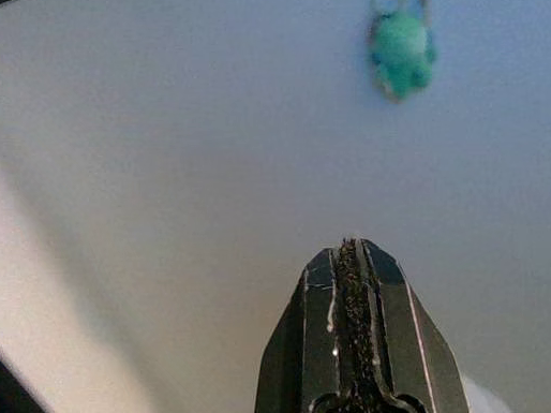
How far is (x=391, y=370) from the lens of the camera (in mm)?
67

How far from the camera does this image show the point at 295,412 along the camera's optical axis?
6.5 cm

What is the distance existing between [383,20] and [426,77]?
0.074 metres

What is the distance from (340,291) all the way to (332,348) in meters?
0.013

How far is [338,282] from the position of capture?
0.084 meters

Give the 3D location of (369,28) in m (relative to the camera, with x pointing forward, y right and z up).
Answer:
(0.449, 0.098, 0.186)

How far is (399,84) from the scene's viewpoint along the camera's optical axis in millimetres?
463

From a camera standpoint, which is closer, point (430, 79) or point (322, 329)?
point (322, 329)

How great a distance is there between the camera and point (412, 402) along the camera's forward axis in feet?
0.209

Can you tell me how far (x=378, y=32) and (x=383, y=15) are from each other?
0.057ft

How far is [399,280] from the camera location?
8.6 cm

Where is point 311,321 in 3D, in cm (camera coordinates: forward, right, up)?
(7.6, 0.6, -2.0)

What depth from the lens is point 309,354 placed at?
0.071 meters

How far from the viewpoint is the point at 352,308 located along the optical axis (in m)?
0.078

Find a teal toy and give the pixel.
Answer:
(402,52)
